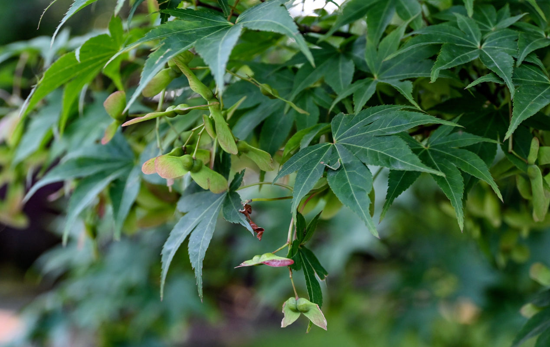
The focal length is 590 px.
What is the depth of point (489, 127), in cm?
25.7
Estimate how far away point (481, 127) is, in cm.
25.9
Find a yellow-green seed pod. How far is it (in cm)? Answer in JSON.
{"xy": [209, 178], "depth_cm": 24.0}
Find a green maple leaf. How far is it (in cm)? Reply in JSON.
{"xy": [357, 154], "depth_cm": 22.8}
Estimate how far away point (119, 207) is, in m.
0.32
